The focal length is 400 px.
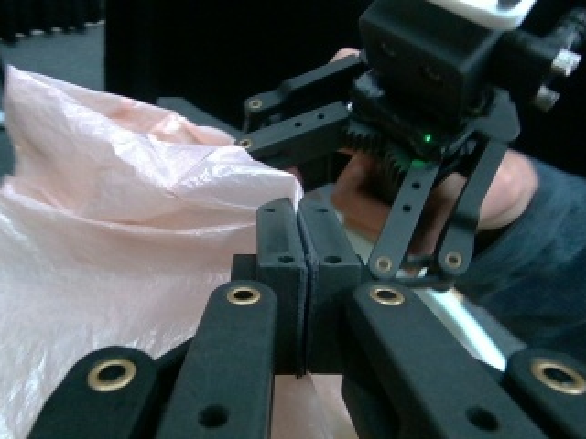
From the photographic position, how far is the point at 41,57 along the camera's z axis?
1944 millimetres

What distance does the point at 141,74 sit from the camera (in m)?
1.463

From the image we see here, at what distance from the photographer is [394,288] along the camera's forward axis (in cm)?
7.8

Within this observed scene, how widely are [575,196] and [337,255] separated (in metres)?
0.218

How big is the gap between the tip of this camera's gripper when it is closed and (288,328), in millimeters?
37

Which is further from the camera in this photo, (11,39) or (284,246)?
(11,39)

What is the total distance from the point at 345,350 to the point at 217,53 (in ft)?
4.786

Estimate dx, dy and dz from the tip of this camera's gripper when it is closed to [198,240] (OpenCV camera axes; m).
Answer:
(-0.034, 0.006, 0.031)

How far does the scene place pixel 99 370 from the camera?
2.17 inches

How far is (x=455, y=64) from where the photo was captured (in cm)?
11.6

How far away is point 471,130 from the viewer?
15.0 centimetres

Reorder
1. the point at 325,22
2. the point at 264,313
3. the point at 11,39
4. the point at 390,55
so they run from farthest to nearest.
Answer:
the point at 11,39
the point at 325,22
the point at 390,55
the point at 264,313

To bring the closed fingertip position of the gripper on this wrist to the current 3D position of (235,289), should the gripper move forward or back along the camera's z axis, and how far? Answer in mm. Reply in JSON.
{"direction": "back", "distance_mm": 39}

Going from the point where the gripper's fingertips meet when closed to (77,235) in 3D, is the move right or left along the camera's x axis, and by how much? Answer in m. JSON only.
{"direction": "left", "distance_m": 0.088}

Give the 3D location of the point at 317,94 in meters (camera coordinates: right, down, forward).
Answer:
(0.012, -0.062, 0.199)

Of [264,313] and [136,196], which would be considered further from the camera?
[136,196]

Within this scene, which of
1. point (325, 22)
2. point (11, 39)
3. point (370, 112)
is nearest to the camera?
point (370, 112)

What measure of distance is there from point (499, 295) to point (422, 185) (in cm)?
15.3

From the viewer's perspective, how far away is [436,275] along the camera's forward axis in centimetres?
15.0

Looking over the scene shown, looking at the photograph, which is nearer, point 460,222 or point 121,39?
point 460,222

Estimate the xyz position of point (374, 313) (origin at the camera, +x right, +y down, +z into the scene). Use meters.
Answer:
(0.014, 0.016, 0.069)

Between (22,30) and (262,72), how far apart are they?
1.586 metres

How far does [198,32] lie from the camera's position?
135.1cm

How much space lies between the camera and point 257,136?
0.179 meters

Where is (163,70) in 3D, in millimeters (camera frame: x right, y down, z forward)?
(-505, -583, 1508)

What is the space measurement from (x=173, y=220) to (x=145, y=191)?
0.049 ft

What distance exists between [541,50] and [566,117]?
1067mm
